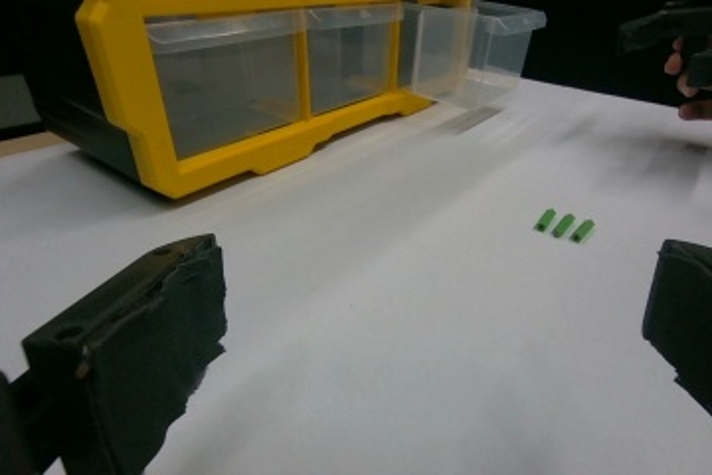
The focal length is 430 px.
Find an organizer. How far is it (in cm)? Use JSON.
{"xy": [196, 90], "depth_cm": 26.9}
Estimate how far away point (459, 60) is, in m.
0.39
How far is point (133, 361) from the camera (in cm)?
6.3
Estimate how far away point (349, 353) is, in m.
0.18
